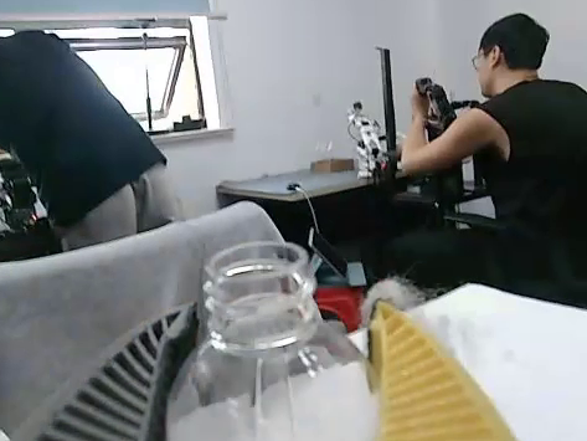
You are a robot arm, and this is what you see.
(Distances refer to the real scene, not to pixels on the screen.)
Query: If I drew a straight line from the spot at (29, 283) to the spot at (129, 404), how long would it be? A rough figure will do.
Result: 44cm
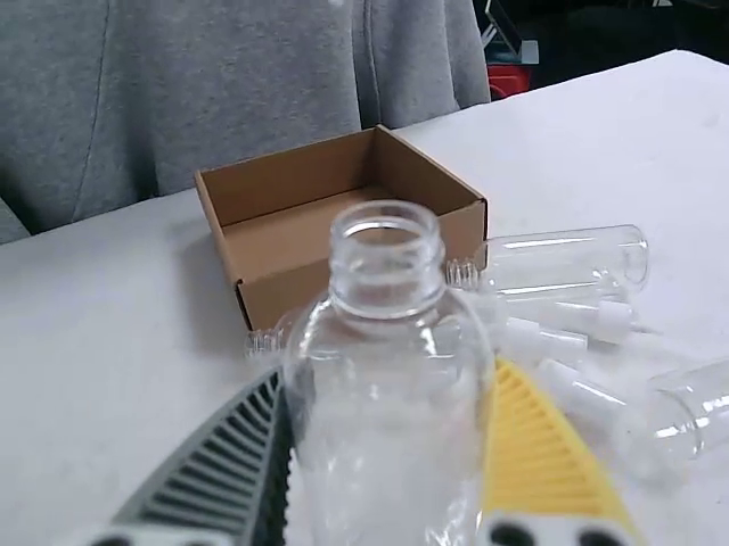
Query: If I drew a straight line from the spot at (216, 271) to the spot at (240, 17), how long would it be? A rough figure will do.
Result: 21cm
